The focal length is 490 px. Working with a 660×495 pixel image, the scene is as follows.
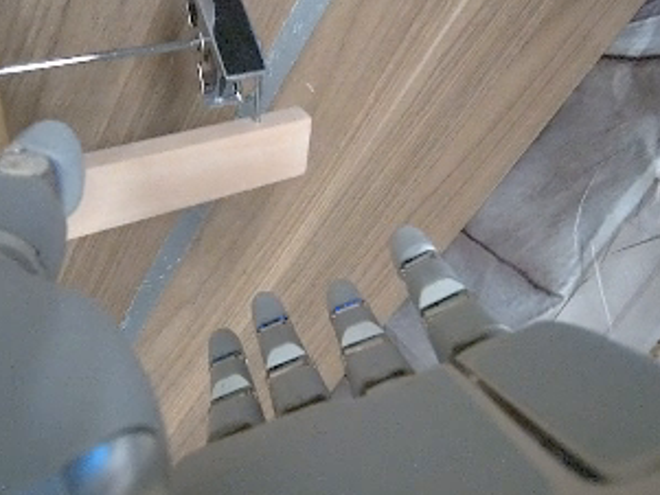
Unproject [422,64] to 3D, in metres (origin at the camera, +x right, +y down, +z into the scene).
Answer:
(0.057, -0.110, 0.348)

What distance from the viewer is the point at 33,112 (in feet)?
0.717

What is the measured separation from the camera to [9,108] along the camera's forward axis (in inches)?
8.32

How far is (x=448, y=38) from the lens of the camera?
1.142ft

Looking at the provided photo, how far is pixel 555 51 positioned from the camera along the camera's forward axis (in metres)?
0.420

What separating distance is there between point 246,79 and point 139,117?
0.100 meters

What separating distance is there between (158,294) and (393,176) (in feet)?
0.642

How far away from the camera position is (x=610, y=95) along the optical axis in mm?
444

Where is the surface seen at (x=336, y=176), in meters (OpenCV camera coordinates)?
(0.001, -0.046, 0.358)

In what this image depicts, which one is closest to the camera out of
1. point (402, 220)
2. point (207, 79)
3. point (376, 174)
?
point (207, 79)

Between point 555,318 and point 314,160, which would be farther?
point 555,318

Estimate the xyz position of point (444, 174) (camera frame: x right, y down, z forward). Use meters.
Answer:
(0.088, -0.054, 0.426)

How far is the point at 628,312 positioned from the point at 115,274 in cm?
35.5

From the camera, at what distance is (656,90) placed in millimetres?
418

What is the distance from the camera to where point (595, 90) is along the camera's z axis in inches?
17.90

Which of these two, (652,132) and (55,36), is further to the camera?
(652,132)

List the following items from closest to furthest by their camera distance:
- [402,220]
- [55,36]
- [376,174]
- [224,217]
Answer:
[55,36]
[224,217]
[376,174]
[402,220]

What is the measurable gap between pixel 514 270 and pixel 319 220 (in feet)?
0.594

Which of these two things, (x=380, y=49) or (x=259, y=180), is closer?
(x=259, y=180)

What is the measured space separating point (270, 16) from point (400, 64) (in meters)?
0.104

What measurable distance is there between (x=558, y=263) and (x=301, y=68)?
257mm

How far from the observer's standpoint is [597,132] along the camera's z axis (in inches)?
17.31

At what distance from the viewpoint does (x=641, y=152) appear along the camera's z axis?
0.408 meters
